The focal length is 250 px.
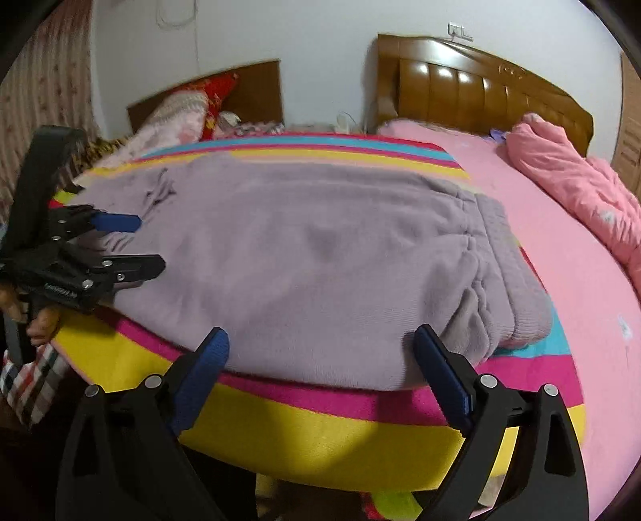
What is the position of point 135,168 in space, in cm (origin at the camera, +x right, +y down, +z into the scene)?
(-45.1, -23.4, 43.7)

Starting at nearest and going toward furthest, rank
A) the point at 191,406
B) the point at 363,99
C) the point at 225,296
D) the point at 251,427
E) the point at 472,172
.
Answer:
the point at 191,406 → the point at 251,427 → the point at 225,296 → the point at 472,172 → the point at 363,99

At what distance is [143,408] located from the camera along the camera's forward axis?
0.049 meters

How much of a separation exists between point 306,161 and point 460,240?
0.840ft

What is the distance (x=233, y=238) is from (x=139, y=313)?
89 millimetres

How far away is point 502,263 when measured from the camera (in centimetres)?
13.3

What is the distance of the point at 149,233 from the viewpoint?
0.200m

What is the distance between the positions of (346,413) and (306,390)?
0.022 meters

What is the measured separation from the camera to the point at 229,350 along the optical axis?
10.9 cm

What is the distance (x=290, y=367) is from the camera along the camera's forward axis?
10.4cm

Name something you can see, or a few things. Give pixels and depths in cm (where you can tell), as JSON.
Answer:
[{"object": "rainbow-striped blanket", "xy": [321, 425], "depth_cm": 9.5}, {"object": "plain pink bedsheet", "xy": [561, 249]}, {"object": "gathered elastic waistband", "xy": [517, 289], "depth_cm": 11.4}, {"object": "pants", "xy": [305, 257], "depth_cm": 15.3}]

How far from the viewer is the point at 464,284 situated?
0.116 metres

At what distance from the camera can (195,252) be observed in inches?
6.66

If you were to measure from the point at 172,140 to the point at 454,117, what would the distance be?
1534 millimetres

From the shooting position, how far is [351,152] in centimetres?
36.7

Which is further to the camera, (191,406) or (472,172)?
(472,172)

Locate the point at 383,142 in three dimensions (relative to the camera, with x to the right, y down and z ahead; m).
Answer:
(0.118, -0.234, 0.424)
